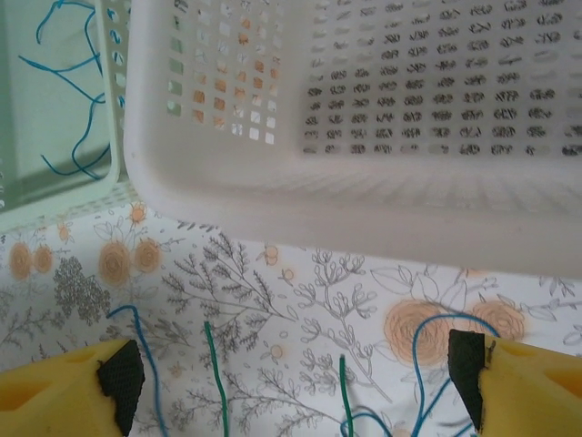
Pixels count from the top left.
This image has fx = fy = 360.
> Say whether the white basket near <433, 113> is left of the gripper. Reply YES or NO.
NO.
> In your own frame, how far and which ways do you need to move to touch the pale mint basket near <43, 120>? (in cm)
left by 25.7 / up by 1.0 / forward by 30.4
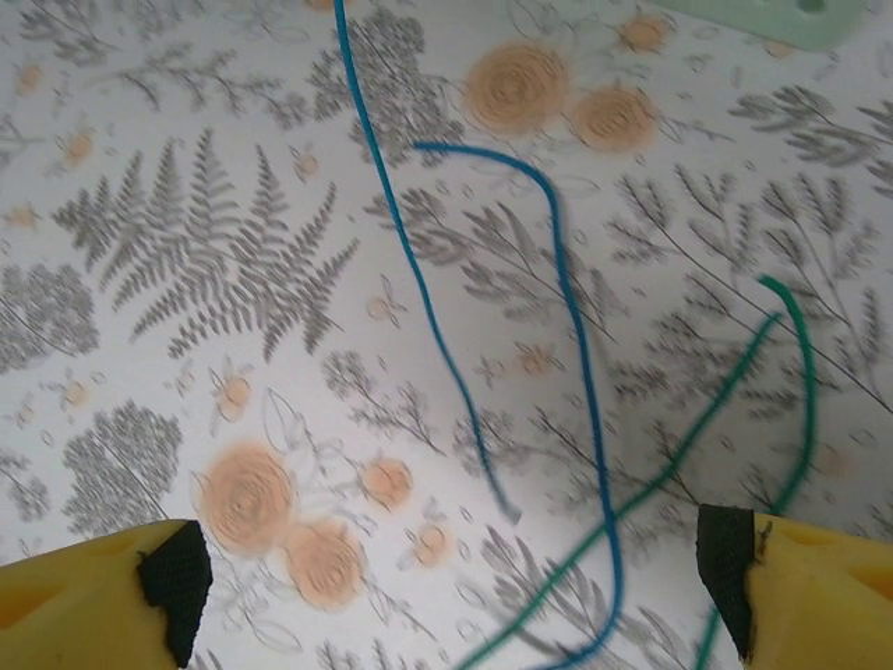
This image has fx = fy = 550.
> Say whether the floral table cover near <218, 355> is left of the gripper. Reply YES or NO.
YES.
> In your own frame, how far and which ways do you need to move to touch the pale mint basket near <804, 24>? (in cm)
right by 12.7 / up by 9.1 / forward by 15.2
